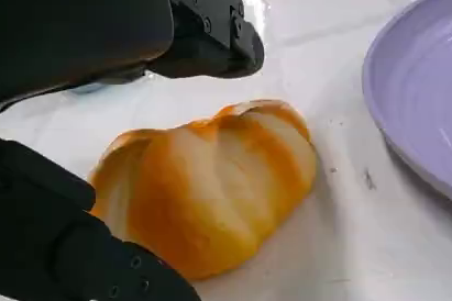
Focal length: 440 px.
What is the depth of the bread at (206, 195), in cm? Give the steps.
True span ≈ 5.9 cm
Opposite edges: (189, 123), (226, 272)
Span in pixels = √((226 − 189)² + (272 − 123)²) = 154 px
Distance = focal length × true span ÷ span in pixels = 440 × 5.9 ÷ 154 = 16.9 cm
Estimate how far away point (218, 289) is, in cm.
17.4
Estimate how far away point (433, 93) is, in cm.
20.1
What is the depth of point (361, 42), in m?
0.271
